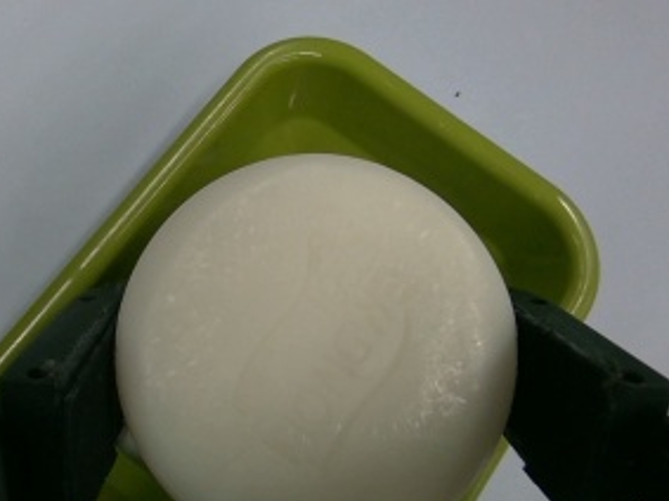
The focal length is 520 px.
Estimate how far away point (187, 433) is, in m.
0.072
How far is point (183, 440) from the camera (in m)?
0.072
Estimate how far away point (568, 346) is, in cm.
7.4
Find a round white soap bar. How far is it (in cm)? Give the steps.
Location: (317, 343)
Edges: (117, 356), (514, 356)
Size in pixels = 514 - 117 = 397 px
Physical size ≈ 6.0 cm
Depth = focal length × physical size / size in pixels = 520 × 6.0 / 397 = 7.9 cm
